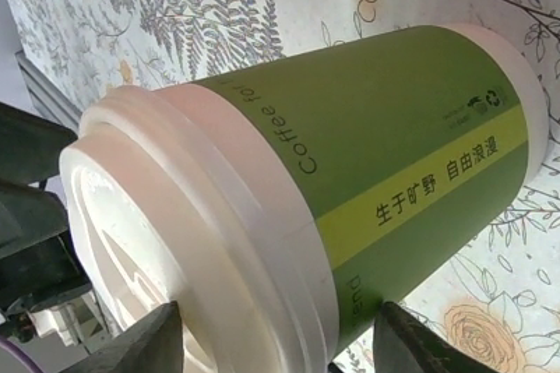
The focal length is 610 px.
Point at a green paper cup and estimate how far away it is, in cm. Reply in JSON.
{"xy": [285, 183], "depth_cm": 12.1}
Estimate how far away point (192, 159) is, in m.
0.12
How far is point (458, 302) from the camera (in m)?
0.25
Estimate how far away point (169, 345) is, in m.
0.13
